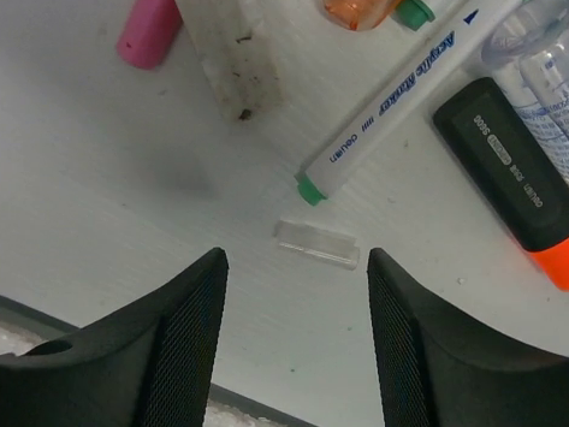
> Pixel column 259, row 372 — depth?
Its depth is about 22.4 cm.
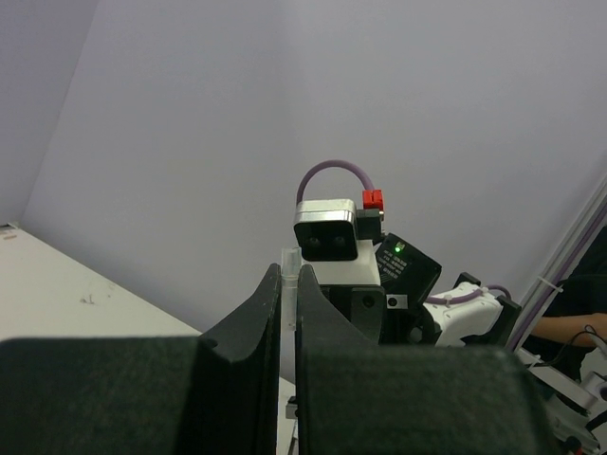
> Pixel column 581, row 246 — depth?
Its depth is about 66.9 cm.
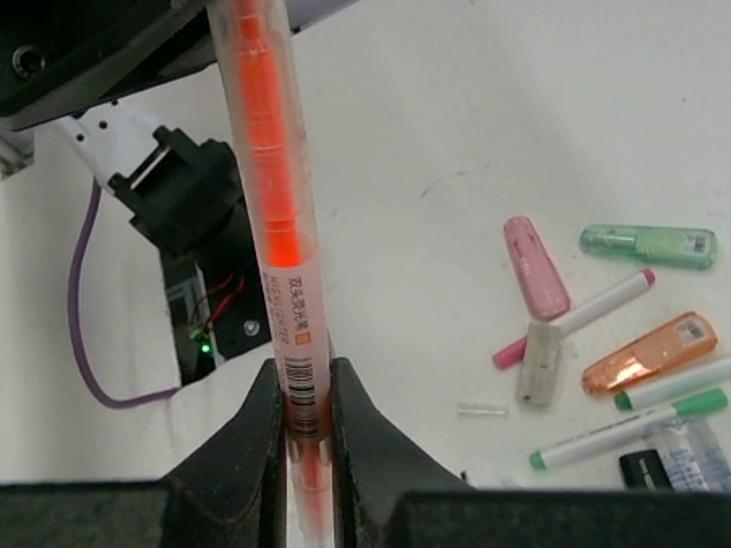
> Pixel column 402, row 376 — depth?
Its depth is about 47.7 cm.
